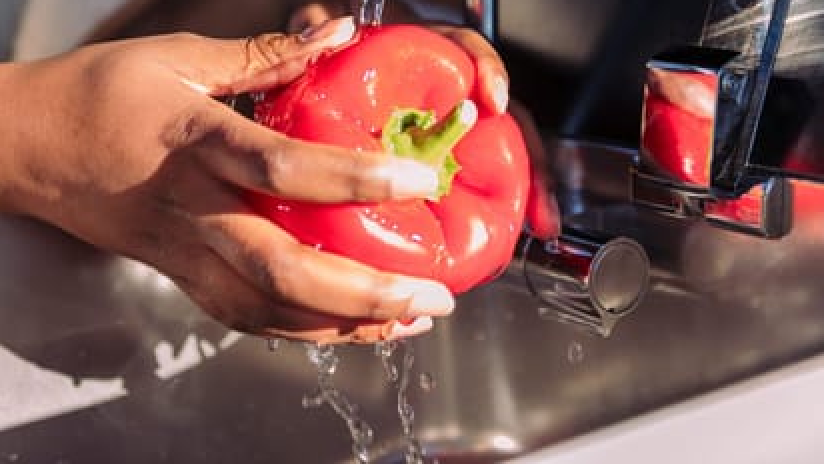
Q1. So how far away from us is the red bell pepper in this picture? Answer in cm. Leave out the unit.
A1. 58.0

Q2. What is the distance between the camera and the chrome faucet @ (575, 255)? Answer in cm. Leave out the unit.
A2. 61.7

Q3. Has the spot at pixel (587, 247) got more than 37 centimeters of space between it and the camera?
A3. yes

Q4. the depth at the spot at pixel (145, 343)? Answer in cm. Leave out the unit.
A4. 67.3

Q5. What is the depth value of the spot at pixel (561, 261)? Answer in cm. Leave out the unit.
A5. 62.1

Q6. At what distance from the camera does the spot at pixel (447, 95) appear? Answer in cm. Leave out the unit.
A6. 58.3

